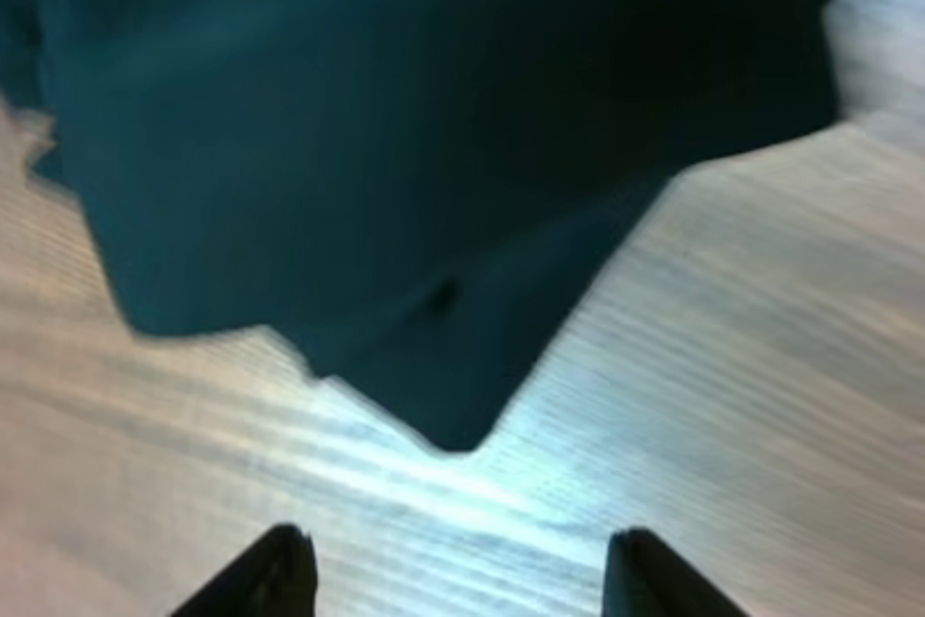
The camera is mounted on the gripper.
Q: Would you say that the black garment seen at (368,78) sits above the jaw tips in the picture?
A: Yes.
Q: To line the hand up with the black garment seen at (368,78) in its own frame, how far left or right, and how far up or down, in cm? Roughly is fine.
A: 2cm left, 4cm up.
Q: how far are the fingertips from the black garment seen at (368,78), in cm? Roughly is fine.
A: Approximately 14cm.
